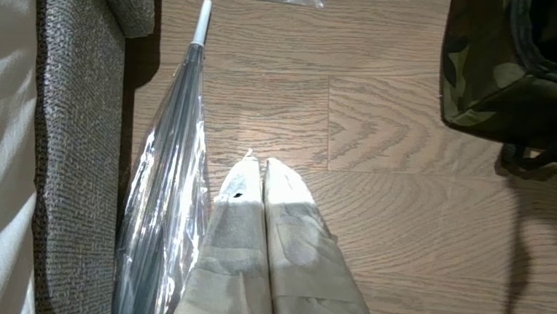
Q1. From the camera, how far is the surface at (431, 69)?
A1. Around 27.4 inches.

Q2. Could you estimate how far the surface at (189, 79) is from the camera?
A2. It's 24.6 inches away.

Q3. Depth comparison between the surface at (496, 79) and the surface at (275, 71): which is farther?
A3. The surface at (275, 71) is deeper.

Q4. what is distance between the surface at (382, 152) and the surface at (511, 179)
A4. About 6.9 inches.

Q5. From where this photo was taken, how far away is the surface at (511, 179)?
A5. It's 26.6 inches away.

Q6. Along the viewing direction, how far away is the surface at (382, 152)?
A6. I'd estimate 26.1 inches.

Q7. Can you tell if the surface at (179, 96) is more than 11 inches away from the camera? Answer yes or no.
A7. Yes

